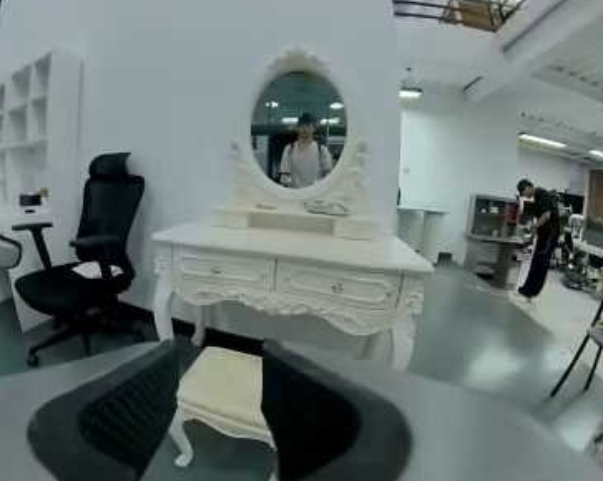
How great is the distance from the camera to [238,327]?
4.509ft

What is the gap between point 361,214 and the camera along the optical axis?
1147 mm

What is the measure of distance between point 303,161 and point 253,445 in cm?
122.1

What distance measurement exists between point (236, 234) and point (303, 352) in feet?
3.01

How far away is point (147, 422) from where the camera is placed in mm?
74

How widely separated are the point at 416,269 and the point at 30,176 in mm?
2560

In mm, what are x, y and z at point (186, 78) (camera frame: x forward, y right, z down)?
(1063, -552, -855)

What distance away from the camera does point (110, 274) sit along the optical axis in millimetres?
917

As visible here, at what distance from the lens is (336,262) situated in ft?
2.59

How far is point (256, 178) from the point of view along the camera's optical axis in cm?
114.7

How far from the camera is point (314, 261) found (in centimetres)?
80.5

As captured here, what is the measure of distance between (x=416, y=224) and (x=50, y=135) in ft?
14.26

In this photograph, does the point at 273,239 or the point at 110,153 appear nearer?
the point at 273,239

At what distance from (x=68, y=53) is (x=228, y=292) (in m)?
1.90

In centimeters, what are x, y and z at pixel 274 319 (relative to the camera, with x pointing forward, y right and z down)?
(133.9, -13.0, 42.5)

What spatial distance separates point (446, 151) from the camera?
3.63m

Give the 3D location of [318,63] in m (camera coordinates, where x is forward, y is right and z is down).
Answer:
(1.005, 0.116, -0.780)

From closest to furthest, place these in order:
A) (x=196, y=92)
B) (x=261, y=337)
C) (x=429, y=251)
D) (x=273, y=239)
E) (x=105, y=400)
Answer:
1. (x=105, y=400)
2. (x=273, y=239)
3. (x=196, y=92)
4. (x=261, y=337)
5. (x=429, y=251)

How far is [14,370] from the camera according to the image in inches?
26.24

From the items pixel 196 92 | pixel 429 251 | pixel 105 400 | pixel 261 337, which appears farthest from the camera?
pixel 429 251

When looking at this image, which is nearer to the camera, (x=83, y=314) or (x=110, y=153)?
(x=83, y=314)

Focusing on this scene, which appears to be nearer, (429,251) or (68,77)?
(68,77)

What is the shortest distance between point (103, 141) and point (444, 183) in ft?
13.89
